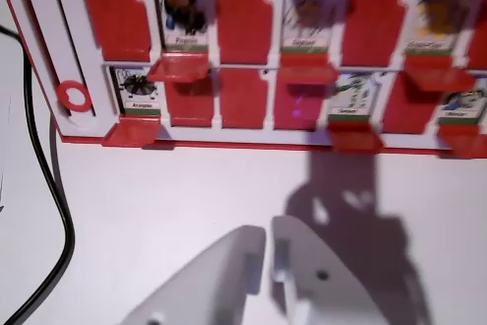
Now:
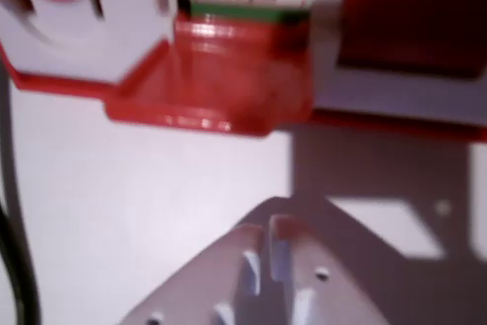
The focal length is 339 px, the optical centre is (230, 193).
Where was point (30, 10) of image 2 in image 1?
[69, 115]
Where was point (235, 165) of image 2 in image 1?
[148, 163]
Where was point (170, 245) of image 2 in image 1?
[125, 195]
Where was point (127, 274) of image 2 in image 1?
[109, 209]
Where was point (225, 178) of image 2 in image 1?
[144, 168]
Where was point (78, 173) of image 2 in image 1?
[86, 172]
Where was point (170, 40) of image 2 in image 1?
[118, 123]
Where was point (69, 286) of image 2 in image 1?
[85, 216]
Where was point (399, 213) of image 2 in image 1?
[207, 174]
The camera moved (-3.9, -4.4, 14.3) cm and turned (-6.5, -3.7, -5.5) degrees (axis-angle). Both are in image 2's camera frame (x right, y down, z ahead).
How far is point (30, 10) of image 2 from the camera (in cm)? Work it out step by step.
Same point in image 1: (69, 115)
Lens distortion: small
With the camera's turn undone = (69, 115) rotated by (6.5, 3.7, 5.5) degrees = (100, 62)
Disparity in x = 100 - 30 = 70 px
Pixels from centre = 100 - 230 = -130 px
Depth = (focal length * move right - pixels from centre * move ahead) / disparity = (339 * (-3.9) - (-130) * 14.3) / 70 = (-1322.1 - (-1859)) / 70 = 536.9 / 70 = 7.7 cm
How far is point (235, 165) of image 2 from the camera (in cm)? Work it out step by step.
Same point in image 1: (148, 163)
Lens distortion: small
With the camera's turn undone = (148, 163) rotated by (6.5, 3.7, 5.5) degrees = (175, 118)
Disparity in x = 175 - 235 = -60 px
Pixels from centre = 175 - 230 = -55 px
Depth = (focal length * move right - pixels from centre * move ahead) / disparity = (339 * (-3.9) - (-55) * 14.3) / (-60) = (-1322.1 - (-786.5)) / (-60) = -535.6 / (-60) = 8.9 cm
